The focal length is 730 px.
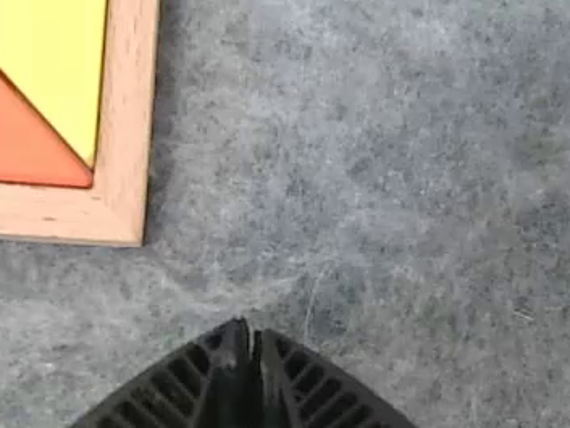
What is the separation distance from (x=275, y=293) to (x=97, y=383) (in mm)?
37

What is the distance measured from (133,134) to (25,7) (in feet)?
0.102

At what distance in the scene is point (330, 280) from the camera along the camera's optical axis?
14.5cm

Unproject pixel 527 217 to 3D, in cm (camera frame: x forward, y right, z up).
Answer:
(15.4, 5.1, -0.1)

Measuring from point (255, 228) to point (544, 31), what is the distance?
7.8cm

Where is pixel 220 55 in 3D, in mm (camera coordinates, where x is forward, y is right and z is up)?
(148, -13, 32)

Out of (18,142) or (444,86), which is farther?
(444,86)

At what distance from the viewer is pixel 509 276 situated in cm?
15.1

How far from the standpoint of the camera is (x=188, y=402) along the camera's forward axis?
10.9 cm

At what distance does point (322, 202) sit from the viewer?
0.147 metres

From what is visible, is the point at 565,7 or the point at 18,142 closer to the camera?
the point at 18,142

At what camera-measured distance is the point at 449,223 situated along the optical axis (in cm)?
15.1

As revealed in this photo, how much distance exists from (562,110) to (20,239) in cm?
11.5

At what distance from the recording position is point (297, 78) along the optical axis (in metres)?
0.150

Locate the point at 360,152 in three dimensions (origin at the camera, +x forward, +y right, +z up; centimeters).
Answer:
(15.0, 1.6, 1.3)

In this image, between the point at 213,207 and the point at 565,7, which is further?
the point at 565,7

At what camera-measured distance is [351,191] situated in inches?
5.83

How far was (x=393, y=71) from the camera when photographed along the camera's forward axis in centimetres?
15.4

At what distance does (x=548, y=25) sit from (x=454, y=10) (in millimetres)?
22

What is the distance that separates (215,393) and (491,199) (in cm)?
7.4

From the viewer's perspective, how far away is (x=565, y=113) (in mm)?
159
